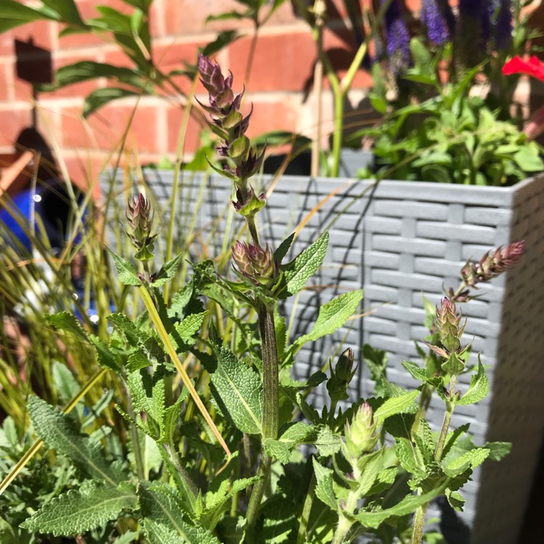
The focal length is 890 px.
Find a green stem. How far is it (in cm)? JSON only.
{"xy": [267, 411], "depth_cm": 42.9}
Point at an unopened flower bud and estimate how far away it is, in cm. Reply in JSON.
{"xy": [141, 226], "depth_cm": 42.0}
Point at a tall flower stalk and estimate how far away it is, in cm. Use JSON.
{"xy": [249, 254], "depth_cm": 38.0}
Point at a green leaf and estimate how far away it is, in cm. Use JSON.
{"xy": [81, 509], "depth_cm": 44.6}
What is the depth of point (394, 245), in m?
0.626
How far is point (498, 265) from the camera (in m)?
0.466
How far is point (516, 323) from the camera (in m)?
0.608
